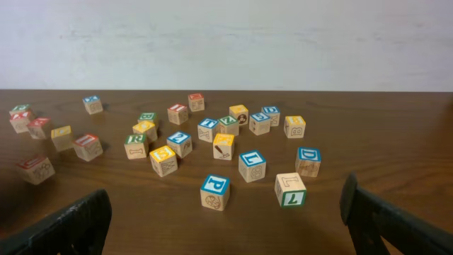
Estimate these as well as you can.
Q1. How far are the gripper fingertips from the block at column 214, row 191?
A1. ~7.5 inches

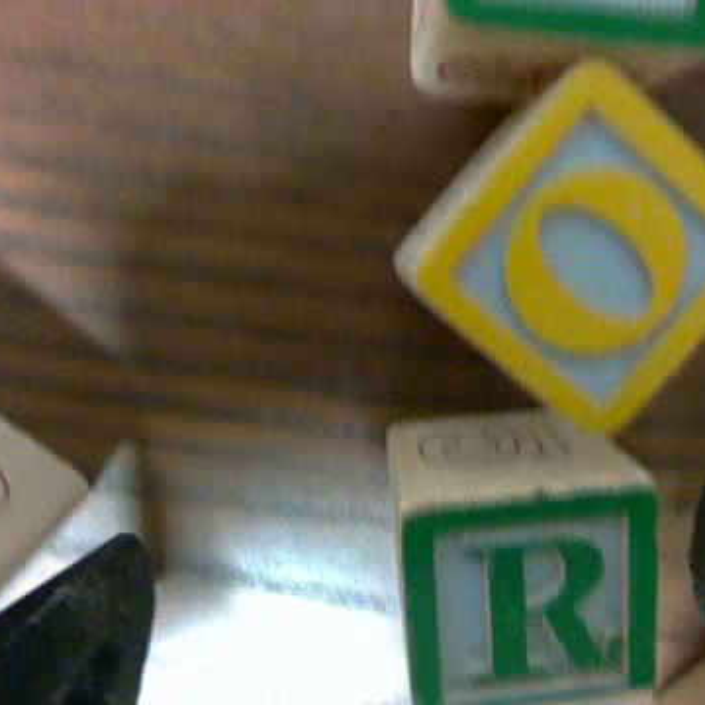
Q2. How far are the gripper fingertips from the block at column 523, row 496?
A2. ~1.3 inches

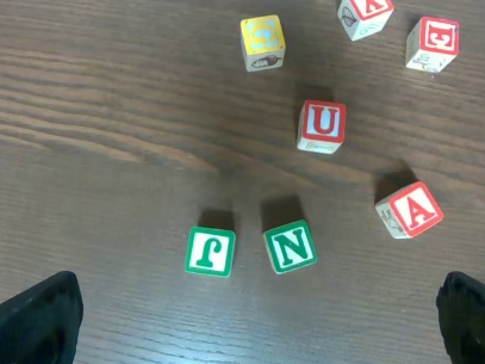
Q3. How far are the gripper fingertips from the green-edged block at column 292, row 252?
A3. ~6.5 inches

